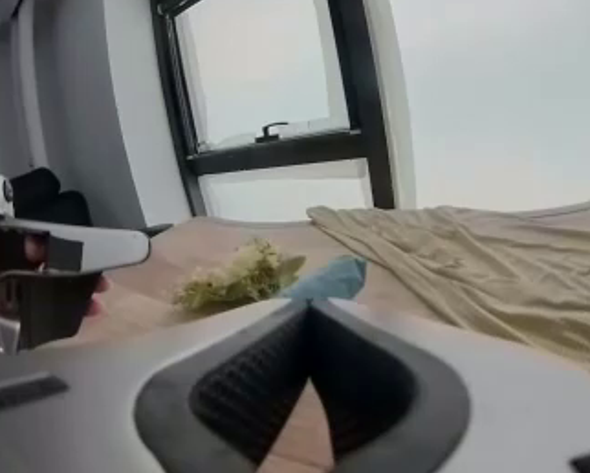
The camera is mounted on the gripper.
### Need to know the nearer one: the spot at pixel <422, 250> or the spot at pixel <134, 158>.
the spot at pixel <422, 250>

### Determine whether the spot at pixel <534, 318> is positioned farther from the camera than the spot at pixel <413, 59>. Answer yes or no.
no

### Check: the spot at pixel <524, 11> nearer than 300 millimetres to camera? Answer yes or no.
no

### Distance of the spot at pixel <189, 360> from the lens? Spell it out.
seventy-four millimetres

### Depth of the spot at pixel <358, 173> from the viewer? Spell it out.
nine hundred sixty-nine millimetres

